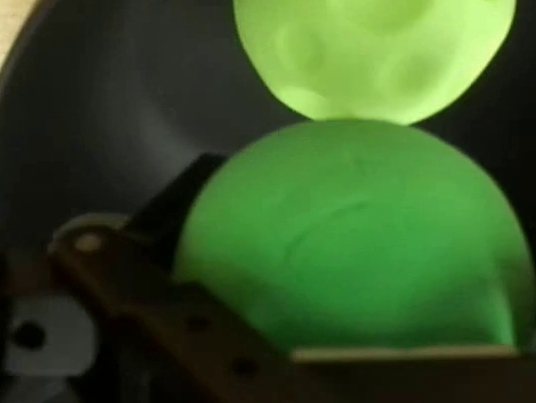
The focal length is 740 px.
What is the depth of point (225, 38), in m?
0.227
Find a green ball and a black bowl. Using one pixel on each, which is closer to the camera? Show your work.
Green ball: pixel (351, 237), depth ≈ 11.4 cm
Black bowl: pixel (128, 91), depth ≈ 22.8 cm
Comparison: 11.4 < 22.8
Closer: green ball
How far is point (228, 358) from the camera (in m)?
0.084
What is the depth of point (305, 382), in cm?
8.0
